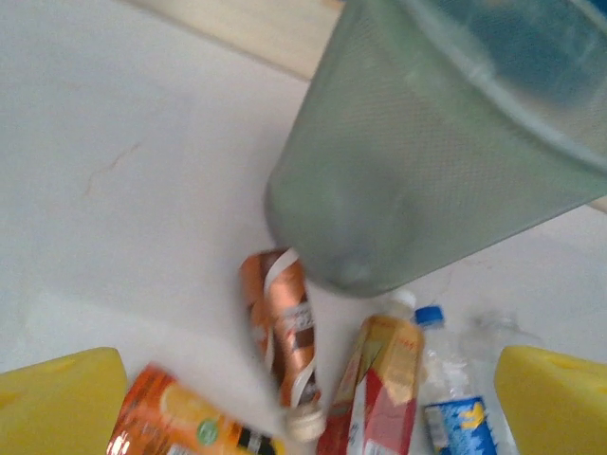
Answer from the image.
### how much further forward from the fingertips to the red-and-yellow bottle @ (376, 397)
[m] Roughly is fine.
0.15 m forward.

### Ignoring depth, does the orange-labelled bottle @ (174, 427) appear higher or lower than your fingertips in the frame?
In the frame, the orange-labelled bottle @ (174, 427) appears lower than the fingertips.

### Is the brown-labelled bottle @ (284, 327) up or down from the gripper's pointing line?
Move the gripper down.

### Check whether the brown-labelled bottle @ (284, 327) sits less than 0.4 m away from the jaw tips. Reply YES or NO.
YES

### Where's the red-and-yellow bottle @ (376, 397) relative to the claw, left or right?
right

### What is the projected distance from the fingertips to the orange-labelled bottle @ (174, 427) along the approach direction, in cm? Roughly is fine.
The orange-labelled bottle @ (174, 427) is 10 cm ahead.

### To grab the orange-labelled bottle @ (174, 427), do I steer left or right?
For the orange-labelled bottle @ (174, 427), it's left.

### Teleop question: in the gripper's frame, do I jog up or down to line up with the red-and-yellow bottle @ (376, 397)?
Go down.

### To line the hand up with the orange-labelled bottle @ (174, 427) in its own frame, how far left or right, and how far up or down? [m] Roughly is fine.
Go 0.09 m left and 0.16 m down.

